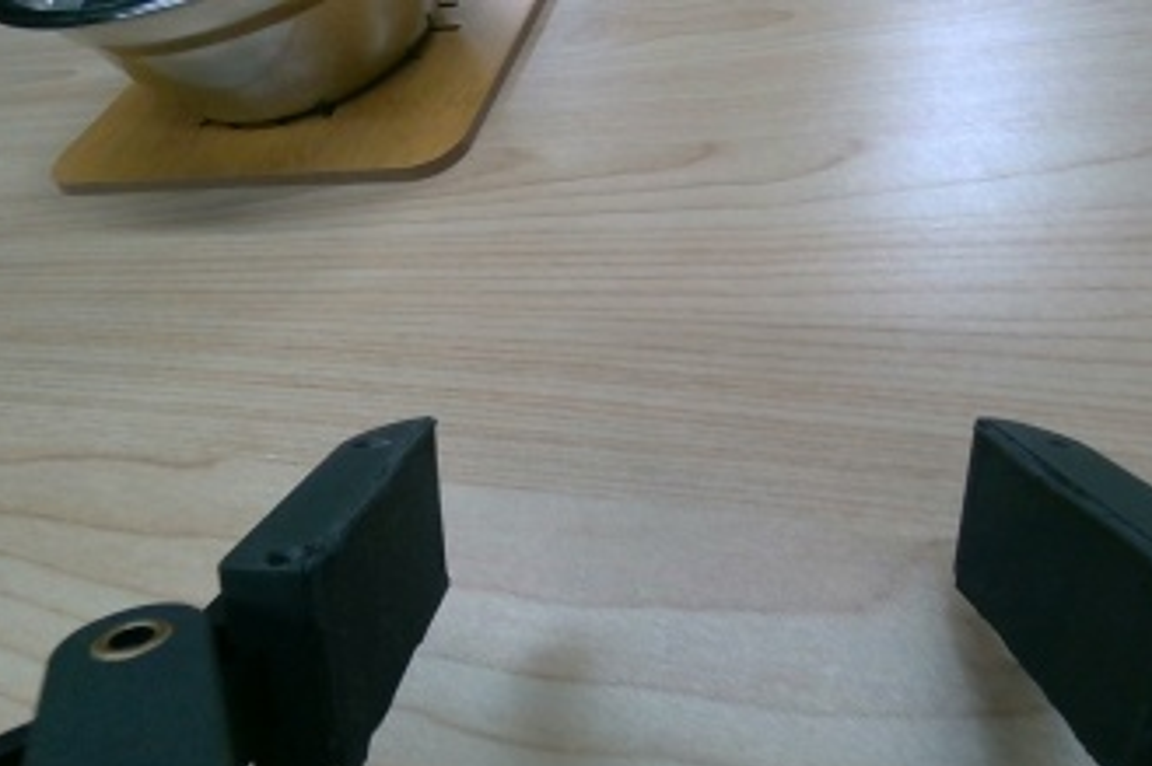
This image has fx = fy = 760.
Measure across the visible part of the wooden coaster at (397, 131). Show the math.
Physical size ≈ 13.8 cm
Opposite edges: (60, 188), (504, 72)
Apparent size = √((504 − 60)² + (188 − 72)²) = 459 px
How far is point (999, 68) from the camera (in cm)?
17.7
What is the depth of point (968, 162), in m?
0.161
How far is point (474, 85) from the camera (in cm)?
20.9
